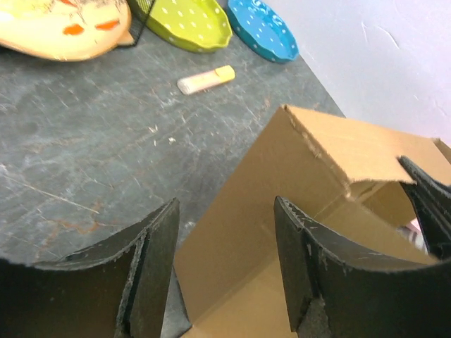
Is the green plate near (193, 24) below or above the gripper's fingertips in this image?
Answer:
The green plate near (193, 24) appears above the gripper's fingertips in the image.
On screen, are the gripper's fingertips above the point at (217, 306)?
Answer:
Yes.
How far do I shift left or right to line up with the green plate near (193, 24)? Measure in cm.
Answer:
Best guess: 5.7cm left.
